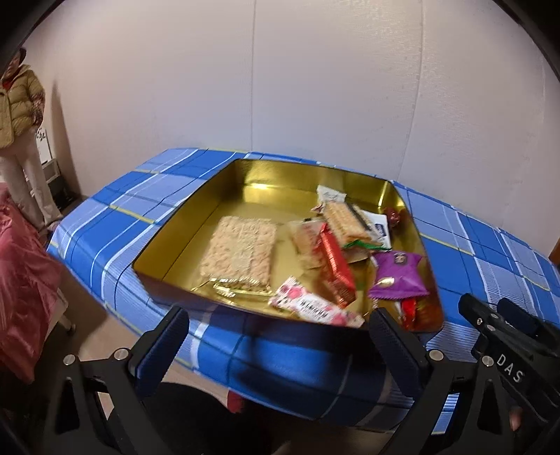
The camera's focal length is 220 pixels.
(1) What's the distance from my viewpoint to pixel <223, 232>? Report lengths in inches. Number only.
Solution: 9.7
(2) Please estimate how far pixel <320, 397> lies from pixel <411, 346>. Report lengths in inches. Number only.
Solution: 4.7
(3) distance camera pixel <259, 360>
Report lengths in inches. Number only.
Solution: 6.5
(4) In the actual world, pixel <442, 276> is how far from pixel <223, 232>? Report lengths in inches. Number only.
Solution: 11.8
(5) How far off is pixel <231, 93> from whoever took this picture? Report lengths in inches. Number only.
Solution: 18.3
